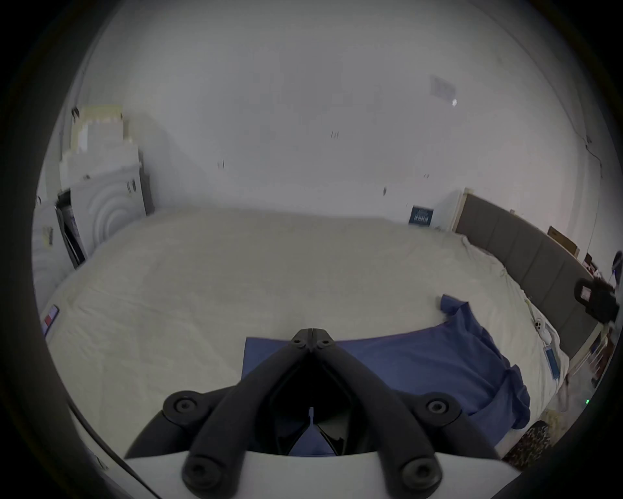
(1) I'm trying to tell which is farther from the camera, the spot at <224, 340> or the spot at <243, 369>. Reply in plain English.
Solution: The more distant is the spot at <224, 340>.
(2) I'm trying to tell which is farther from the camera, the spot at <156, 283> or the spot at <281, 243>. Reply in plain English.
Solution: The more distant is the spot at <281, 243>.
(3) I'm trying to tell which is farther from the camera, the spot at <281, 322> or the spot at <220, 258>. Reply in plain English.
Solution: The more distant is the spot at <220, 258>.
(4) In three-dimensional space, how far apart are the spot at <156, 283> and the spot at <224, 340> in meters? A rough figure will do. Reply in plain English.
Solution: roughly 0.29 meters
(5) I need the actual distance from the spot at <281, 243> to the spot at <449, 344>, not the on-screen one. (in meters) A rough figure will do. Reply in plain English.
Solution: Close to 0.61 meters.
(6) Quick one: depth of the spot at <449, 344> in meters? A rough figure will do. Reply in plain English.
Solution: Depth: 0.32 meters.
(7) Could you tell me how far apart the spot at <281, 322> and the spot at <220, 258> really are in meters? A rough figure will do. Reply in plain English.
Solution: Somewhere around 0.31 meters.
